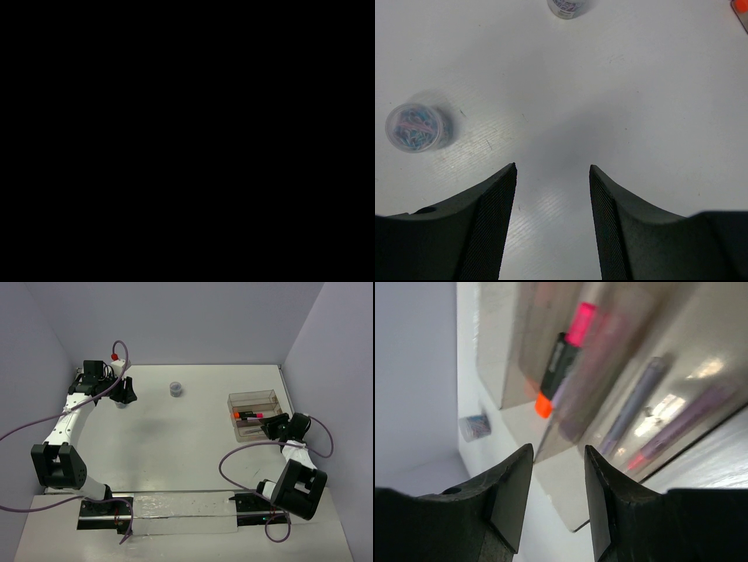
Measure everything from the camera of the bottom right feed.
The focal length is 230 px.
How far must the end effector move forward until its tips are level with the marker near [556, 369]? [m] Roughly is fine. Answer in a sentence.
The along-axis distance from the fingertips to the marker near [556, 369] works out to 0.11 m.
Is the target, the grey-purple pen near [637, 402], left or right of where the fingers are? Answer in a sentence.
Relative to the gripper, the grey-purple pen near [637, 402] is on the right.
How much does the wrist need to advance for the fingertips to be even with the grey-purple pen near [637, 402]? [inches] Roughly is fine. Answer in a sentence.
The gripper's remaining advance to be level with the grey-purple pen near [637, 402] is 2 in.
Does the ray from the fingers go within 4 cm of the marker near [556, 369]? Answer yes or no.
Yes.
